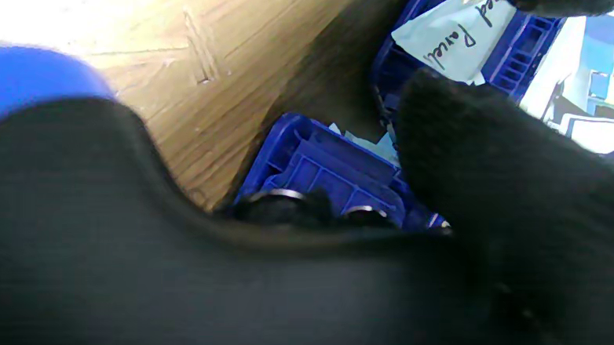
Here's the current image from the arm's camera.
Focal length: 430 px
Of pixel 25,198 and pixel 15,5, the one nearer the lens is pixel 25,198.
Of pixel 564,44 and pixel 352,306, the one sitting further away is pixel 564,44.
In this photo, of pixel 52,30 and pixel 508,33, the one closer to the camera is pixel 52,30.
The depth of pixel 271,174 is 32.4 centimeters.
